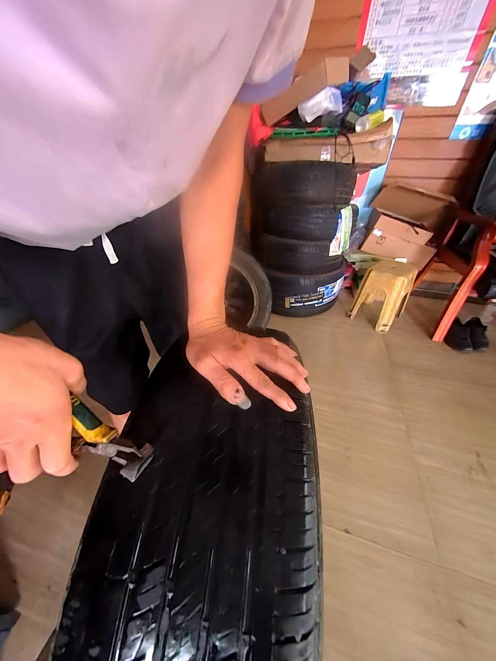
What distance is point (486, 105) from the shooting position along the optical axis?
3.729ft

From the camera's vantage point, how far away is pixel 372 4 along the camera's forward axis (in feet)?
3.516

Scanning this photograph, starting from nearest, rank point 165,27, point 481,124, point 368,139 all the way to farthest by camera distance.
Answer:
1. point 165,27
2. point 368,139
3. point 481,124

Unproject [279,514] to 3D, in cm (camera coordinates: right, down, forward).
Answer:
(2.8, 16.7, 20.4)

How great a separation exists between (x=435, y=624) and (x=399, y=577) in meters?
0.091

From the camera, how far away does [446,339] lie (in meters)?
1.392

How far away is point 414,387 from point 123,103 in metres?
1.339

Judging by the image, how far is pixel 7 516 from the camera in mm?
647

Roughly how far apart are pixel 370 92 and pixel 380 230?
69.9 cm

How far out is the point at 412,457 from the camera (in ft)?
2.740

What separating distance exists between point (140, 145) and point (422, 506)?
3.612ft

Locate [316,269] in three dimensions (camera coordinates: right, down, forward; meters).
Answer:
(0.403, -0.362, 1.332)

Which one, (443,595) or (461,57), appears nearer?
(443,595)

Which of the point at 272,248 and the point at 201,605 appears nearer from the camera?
the point at 201,605

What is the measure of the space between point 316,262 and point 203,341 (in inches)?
46.92

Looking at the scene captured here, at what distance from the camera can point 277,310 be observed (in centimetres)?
155.2

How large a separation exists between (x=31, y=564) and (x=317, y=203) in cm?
166.3

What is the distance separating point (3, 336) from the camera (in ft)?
0.580

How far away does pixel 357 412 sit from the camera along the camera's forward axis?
3.256 ft

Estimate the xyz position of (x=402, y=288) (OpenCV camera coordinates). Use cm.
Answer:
(89.5, -24.5, 130.3)

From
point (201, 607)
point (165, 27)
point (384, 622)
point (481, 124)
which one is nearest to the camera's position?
point (165, 27)

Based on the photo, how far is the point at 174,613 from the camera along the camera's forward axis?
0.173m

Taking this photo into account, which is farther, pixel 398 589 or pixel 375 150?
pixel 375 150
